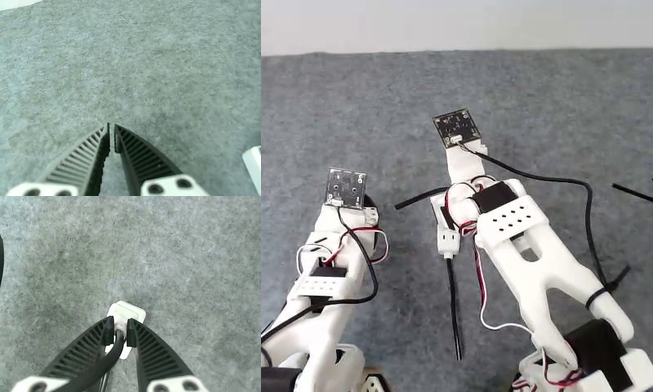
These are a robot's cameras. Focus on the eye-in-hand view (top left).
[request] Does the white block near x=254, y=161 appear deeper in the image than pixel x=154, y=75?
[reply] nope
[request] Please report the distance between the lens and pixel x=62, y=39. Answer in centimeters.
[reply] Pixel x=62, y=39 sits about 27.2 centimeters away.
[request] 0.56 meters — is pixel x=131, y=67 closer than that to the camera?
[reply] yep
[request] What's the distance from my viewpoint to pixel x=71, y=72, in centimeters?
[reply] Somewhere near 23.2 centimeters.
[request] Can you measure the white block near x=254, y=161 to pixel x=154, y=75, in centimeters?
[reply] Around 12.4 centimeters.
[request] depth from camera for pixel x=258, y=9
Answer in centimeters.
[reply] It's 26.4 centimeters away.
